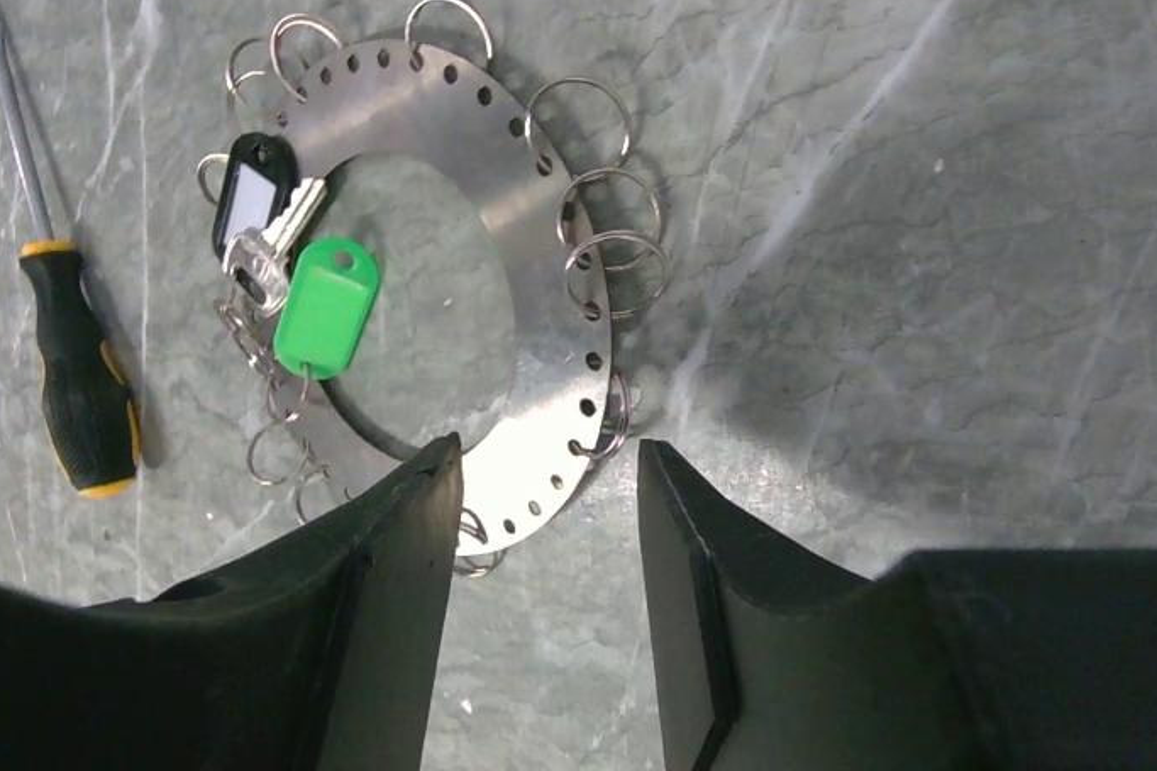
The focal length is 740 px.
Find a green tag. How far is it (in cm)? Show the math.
Location: (334, 287)
Edge pixels: (288, 296), (364, 321)
Span in pixels = sqrt((364 - 288)**2 + (321 - 296)**2) = 80 px
Actual span ~ 2.2 cm
Distance from the camera = focal length * actual span / span in pixels = 740 * 2.2 / 80 = 20.4 cm
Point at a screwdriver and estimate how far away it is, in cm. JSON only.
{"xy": [88, 405], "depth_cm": 28.2}
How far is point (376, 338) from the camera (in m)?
0.215
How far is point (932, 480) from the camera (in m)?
0.141
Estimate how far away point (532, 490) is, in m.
0.188
